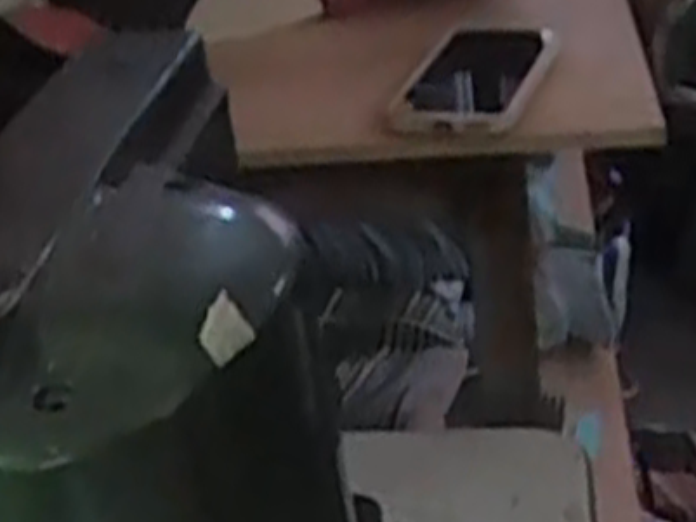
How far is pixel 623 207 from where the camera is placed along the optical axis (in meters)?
1.975

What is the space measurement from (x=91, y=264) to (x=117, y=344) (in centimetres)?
3.7

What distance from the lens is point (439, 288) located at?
3.894 feet

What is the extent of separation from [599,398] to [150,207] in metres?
0.966

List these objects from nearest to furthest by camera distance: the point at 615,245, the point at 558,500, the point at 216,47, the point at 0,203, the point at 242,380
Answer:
the point at 242,380, the point at 0,203, the point at 558,500, the point at 216,47, the point at 615,245

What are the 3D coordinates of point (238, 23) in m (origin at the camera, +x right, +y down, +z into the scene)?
(-0.077, -0.167, 0.970)

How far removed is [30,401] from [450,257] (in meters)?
0.791

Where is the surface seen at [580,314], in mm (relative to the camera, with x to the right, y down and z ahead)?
(230, 53, 1352)

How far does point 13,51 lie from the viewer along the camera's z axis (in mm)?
897

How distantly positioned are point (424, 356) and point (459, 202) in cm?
19.4

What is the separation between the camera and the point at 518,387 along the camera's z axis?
3.569 feet

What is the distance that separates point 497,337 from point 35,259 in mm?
653

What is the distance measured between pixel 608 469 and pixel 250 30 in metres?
0.600

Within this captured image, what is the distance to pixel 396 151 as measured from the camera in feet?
2.668

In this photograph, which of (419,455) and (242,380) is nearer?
(242,380)

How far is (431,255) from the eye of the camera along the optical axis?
114.0cm

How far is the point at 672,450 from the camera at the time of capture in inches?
74.24

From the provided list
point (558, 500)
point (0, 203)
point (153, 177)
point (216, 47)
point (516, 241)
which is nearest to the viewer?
point (0, 203)

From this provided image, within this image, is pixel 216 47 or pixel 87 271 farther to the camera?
pixel 216 47

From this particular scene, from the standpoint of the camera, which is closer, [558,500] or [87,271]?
[87,271]

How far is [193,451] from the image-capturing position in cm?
38.3

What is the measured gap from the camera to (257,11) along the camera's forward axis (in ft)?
3.127

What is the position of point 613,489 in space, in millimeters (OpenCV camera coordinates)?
(259, 223, 1330)
